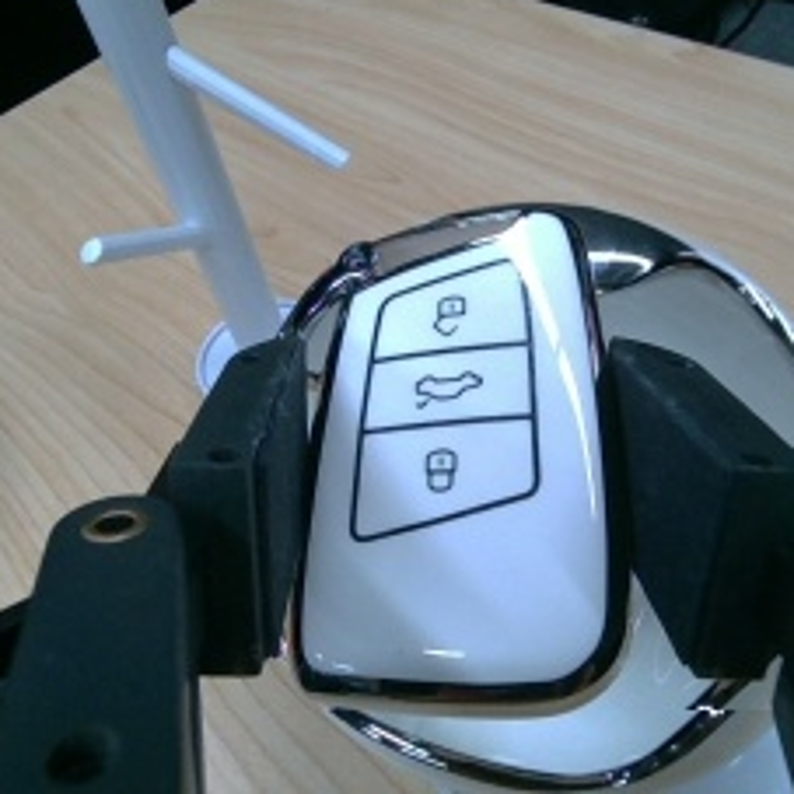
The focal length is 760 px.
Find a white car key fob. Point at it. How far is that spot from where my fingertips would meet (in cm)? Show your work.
Where the fingertips would meet: pixel (454, 418), depth ≈ 11.2 cm
White car key fob: pixel (463, 575), depth ≈ 9.0 cm
Forward = object depth - fingertip depth = 9.0 - 11.2 = -2.2 cm
Right of the fingertips ≈ -0.1 cm
Down from the fingertips ≈ 1.7 cm
Straight-line distance = √(forward² + right² + down²) = √((-2.2)² + (-0.1)² + 1.7²) = 2.8 cm
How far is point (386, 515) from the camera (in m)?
0.096
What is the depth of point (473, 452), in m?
0.097
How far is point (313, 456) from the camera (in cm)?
10.6
